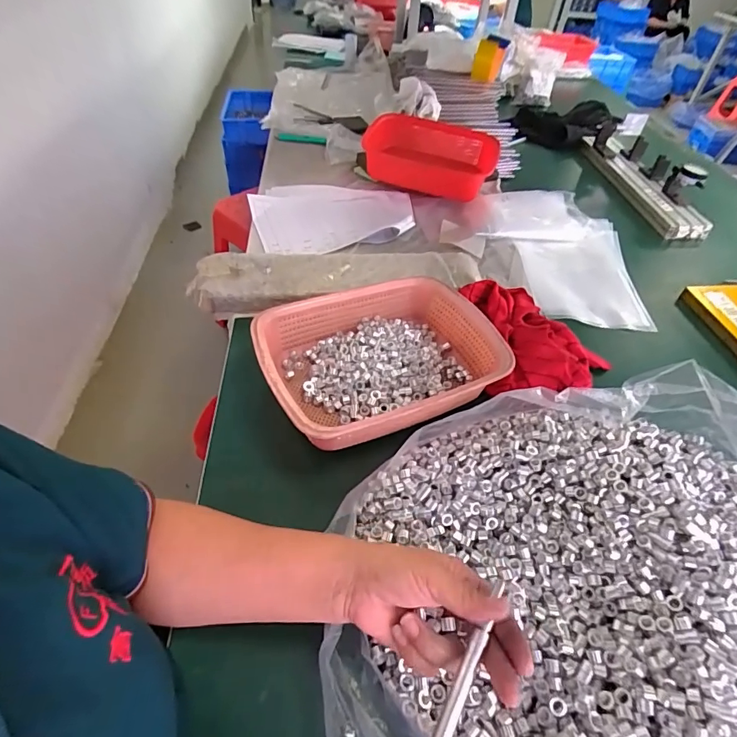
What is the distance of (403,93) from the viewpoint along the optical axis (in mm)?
1089

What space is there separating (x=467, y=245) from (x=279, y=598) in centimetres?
69.1

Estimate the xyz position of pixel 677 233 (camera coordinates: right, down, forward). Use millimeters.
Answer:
(637, -278, 913)

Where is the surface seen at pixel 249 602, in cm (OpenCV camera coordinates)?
(-9.4, 18.4, 34.9)

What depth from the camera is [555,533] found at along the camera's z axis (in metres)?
0.430

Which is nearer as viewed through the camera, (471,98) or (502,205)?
(502,205)

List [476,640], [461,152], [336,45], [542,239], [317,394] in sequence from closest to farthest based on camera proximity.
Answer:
[476,640] < [317,394] < [542,239] < [461,152] < [336,45]

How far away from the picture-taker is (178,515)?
384mm

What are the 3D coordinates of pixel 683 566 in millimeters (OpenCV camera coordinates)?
(275, 173, 388)

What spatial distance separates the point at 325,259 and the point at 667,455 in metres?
0.540

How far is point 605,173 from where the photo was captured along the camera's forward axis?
1.140 metres

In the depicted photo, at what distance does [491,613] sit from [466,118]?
120.8 centimetres

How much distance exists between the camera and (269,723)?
35.3 centimetres

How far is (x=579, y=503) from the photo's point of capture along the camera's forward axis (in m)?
0.445

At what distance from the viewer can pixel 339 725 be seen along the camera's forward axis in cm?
33.9

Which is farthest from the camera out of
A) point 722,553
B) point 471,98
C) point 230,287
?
point 471,98

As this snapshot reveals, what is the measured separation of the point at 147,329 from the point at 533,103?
1.575m

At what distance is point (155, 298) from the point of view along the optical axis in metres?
1.762

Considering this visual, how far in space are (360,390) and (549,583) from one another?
28.1 cm

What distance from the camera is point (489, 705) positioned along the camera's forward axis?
346 millimetres

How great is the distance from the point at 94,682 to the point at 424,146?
1.111 metres

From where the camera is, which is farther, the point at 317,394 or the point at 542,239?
the point at 542,239

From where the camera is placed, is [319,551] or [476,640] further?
[319,551]
